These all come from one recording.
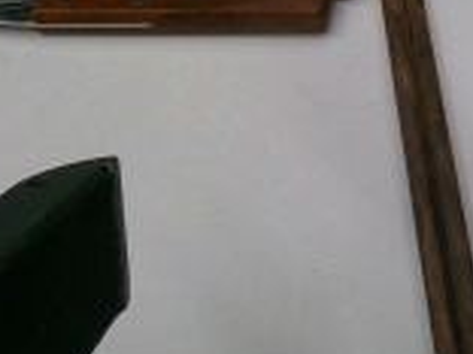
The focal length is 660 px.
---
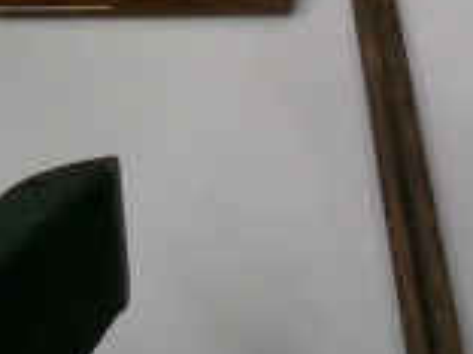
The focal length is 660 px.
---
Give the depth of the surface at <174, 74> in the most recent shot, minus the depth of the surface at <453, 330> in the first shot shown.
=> 0.060 meters
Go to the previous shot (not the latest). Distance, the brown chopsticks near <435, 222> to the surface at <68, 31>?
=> ~0.143 meters
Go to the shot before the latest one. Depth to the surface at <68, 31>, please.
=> ~0.235 meters
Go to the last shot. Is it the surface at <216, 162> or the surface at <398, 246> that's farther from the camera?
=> the surface at <216, 162>
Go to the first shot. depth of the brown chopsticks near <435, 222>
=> ~0.157 meters
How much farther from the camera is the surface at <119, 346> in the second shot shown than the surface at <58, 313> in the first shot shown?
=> 0.074 meters
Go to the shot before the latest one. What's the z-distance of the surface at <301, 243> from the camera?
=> ~0.164 meters
